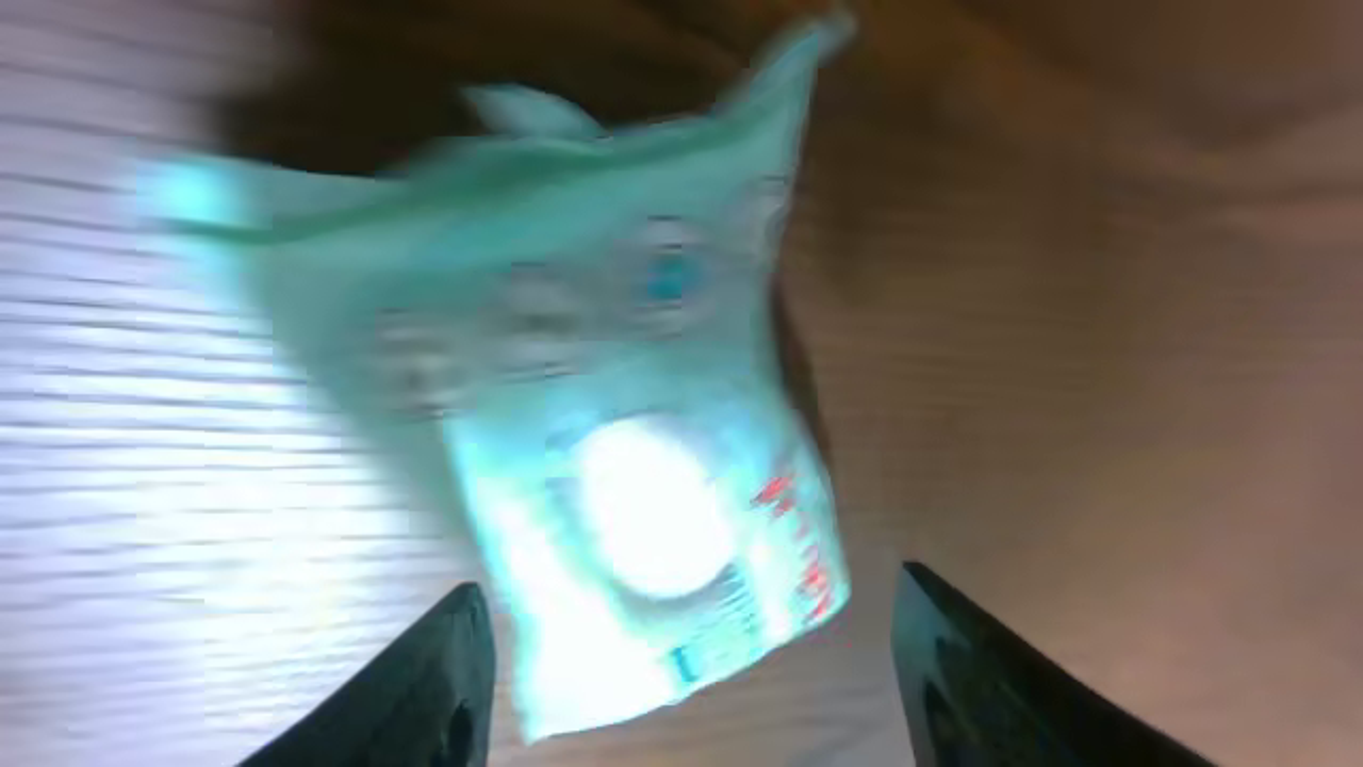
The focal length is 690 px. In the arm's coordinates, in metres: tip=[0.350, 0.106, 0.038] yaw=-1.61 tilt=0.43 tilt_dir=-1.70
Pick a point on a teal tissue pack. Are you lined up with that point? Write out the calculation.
Teal tissue pack: at (507, 295)
Spot straight below the gripper: (572, 459)
Error right in the image ≈ -0.013 m
Error up in the image ≈ 0.044 m
Image right, in the arm's axes = (cos(yaw), sin(yaw)) = (cos(-1.61), sin(-1.61)) = (-0.039, -0.999)
Image up, in the arm's axes = (-sin(yaw), cos(yaw)) = (0.999, -0.039)
Move = error right · image right + error up · image up = -0.013 · (-0.039, -0.999) + 0.044 · (0.999, -0.039) = (0.044, 0.011) m
Goal = tip + move = (0.350, 0.106) + (0.044, 0.011) = (0.394, 0.117) m
Distance to move = √(0.044² + 0.011²) = 0.045 m
Lined up (within 0.02 m)? 0.045 ≥ 0.02, so no
